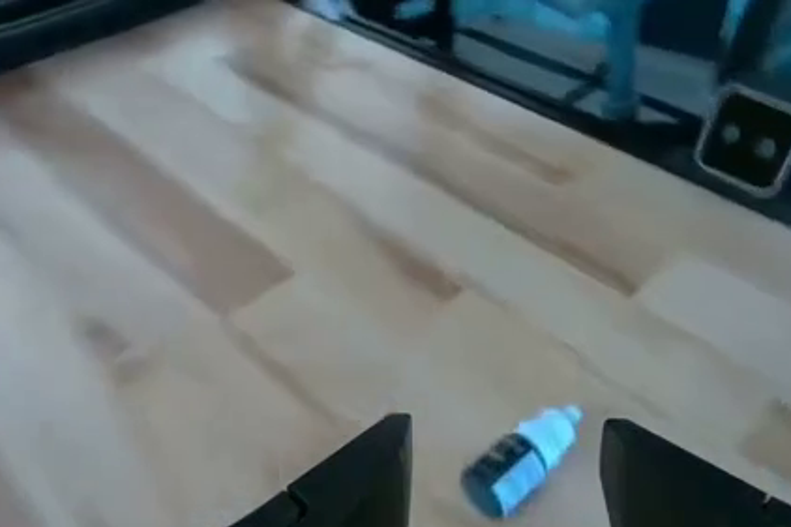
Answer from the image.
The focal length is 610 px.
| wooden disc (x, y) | wooden disc not found |
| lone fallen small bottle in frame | true |
